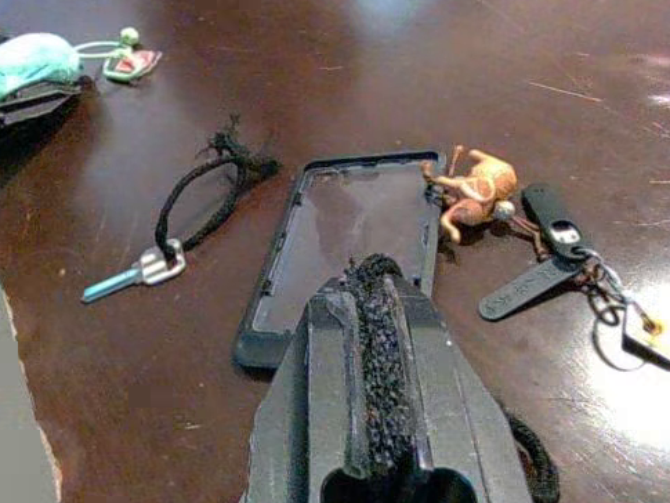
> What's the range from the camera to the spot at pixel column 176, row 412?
18.7 cm
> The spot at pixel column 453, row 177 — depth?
22.4 cm
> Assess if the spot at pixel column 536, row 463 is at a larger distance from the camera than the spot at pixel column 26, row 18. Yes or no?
no
